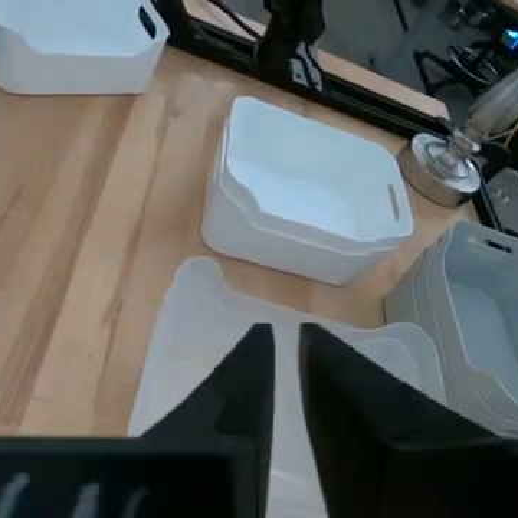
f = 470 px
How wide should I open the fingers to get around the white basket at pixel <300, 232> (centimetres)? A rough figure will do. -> About 20 centimetres, judging by the image.
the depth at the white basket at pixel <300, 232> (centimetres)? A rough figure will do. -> 44 centimetres from the camera.
